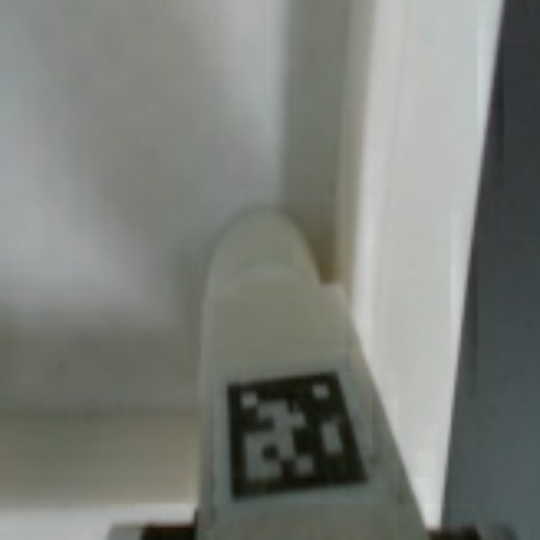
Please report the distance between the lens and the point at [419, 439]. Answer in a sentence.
The distance from the camera to the point at [419, 439] comes out to 0.129 m.
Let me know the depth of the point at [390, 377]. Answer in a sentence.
The point at [390, 377] lies at roughly 0.125 m from the camera.
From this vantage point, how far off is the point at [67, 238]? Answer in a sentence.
The camera is separated from the point at [67, 238] by 0.139 m.
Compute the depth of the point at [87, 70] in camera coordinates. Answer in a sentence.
The depth at the point at [87, 70] is 0.132 m.
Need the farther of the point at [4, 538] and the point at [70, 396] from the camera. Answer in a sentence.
Given the point at [4, 538] and the point at [70, 396], the farther one from the lens is the point at [70, 396].
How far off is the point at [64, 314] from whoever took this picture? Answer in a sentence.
By my estimate, the point at [64, 314] is 0.142 m from the camera.
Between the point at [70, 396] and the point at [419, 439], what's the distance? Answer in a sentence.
Measured point to point, the point at [70, 396] and the point at [419, 439] are 0.094 m apart.
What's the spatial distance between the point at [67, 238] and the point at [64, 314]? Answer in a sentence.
Going straight from the point at [67, 238] to the point at [64, 314] covers 0.012 m.
